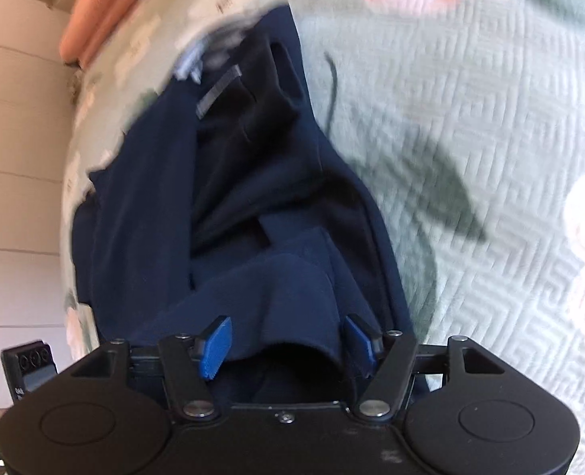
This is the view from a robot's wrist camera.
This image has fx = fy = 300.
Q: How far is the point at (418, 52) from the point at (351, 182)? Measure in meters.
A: ~0.134 metres
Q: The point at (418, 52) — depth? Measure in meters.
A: ~0.194 metres
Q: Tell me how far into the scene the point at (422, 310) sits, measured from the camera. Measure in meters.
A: ~0.177 metres
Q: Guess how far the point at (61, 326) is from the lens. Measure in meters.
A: ~1.059 metres
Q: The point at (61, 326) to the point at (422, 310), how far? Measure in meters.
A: ~1.516 metres
